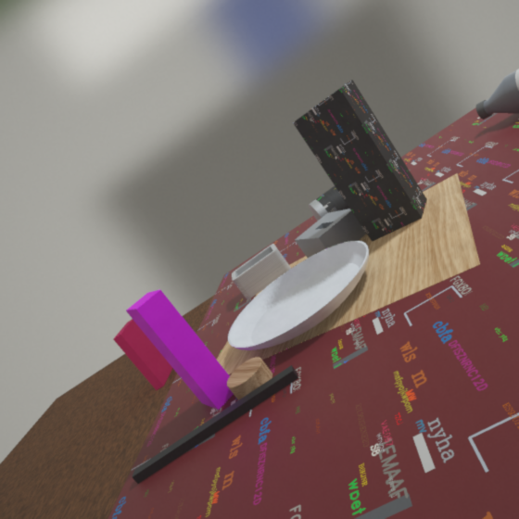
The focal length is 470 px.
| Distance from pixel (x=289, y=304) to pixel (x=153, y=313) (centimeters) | 22 cm |
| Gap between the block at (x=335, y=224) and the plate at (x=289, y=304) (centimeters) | 1 cm |
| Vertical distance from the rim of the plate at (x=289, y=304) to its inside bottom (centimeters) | 2 cm |
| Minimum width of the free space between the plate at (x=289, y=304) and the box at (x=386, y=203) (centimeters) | 4 cm |
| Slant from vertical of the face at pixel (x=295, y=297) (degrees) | 90 deg |
